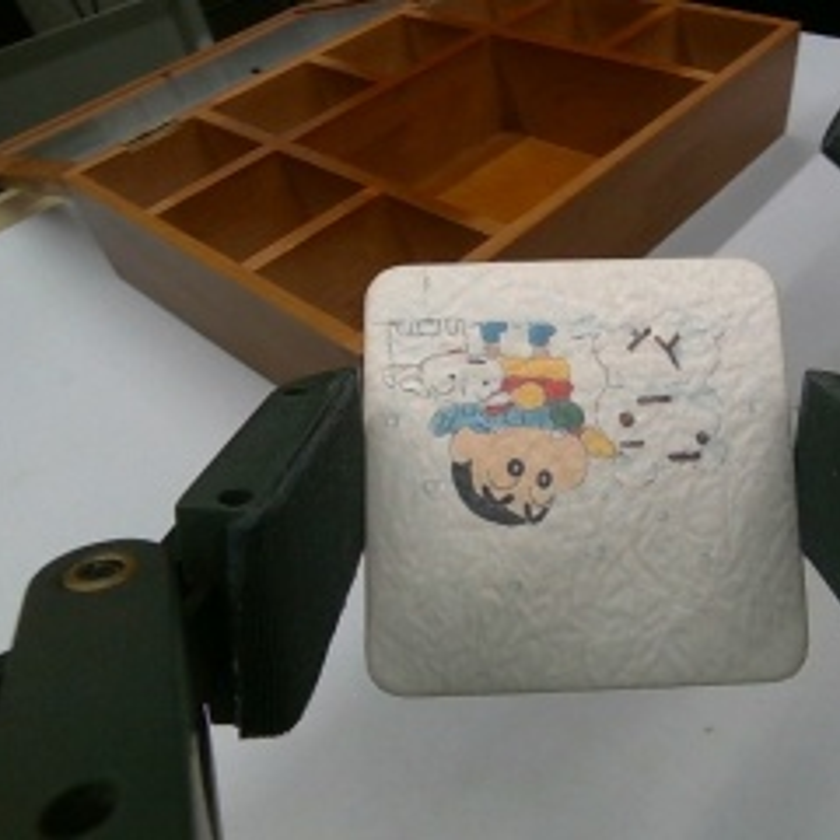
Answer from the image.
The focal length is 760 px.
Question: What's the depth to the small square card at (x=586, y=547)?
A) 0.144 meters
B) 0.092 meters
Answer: B) 0.092 meters

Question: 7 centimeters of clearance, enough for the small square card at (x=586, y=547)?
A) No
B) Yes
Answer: B) Yes

